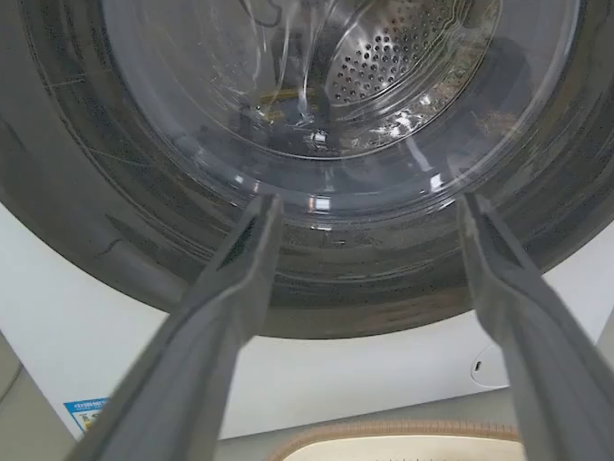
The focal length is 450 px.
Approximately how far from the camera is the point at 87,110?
0.946ft

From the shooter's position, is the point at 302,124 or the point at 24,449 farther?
the point at 24,449

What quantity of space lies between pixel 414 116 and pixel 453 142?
4.0cm

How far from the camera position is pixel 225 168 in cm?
35.2

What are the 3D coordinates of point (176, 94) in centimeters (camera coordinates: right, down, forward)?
(-9.1, -9.5, 31.6)

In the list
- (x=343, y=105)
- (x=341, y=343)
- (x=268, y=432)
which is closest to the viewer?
(x=343, y=105)

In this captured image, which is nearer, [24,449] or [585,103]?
[585,103]

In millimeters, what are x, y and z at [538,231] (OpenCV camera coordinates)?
(184, 3, 334)

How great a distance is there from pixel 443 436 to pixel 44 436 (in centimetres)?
50.0

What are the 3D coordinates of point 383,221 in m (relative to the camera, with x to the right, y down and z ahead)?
(0.061, -0.007, 0.358)

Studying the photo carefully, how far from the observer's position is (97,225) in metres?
0.320

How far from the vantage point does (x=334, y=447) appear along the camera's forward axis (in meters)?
0.420

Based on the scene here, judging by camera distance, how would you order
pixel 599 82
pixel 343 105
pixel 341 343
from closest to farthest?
pixel 599 82, pixel 343 105, pixel 341 343

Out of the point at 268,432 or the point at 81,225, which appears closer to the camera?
the point at 81,225

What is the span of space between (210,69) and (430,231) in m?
0.208

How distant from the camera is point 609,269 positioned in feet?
1.411

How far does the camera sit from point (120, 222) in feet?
1.060

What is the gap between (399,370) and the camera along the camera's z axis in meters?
0.503

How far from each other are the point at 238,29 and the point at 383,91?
0.394 ft

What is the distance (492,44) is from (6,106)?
0.330m

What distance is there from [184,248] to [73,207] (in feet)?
0.248

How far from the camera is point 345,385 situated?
1.666 ft

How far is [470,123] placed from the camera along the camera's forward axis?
13.74 inches
